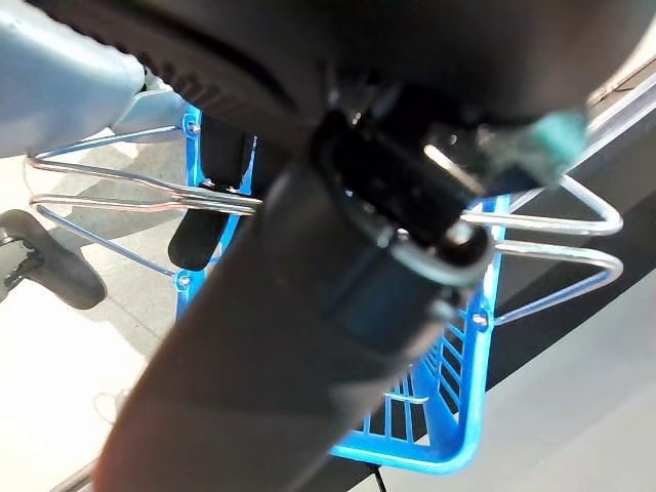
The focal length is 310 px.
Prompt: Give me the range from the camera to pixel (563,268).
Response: ~0.472 m.

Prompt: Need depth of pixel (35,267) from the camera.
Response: ~0.441 m.

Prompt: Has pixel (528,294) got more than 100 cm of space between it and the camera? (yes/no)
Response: No.

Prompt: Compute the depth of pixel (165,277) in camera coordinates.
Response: ~0.494 m.

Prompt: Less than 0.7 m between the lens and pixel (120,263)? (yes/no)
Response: Yes.

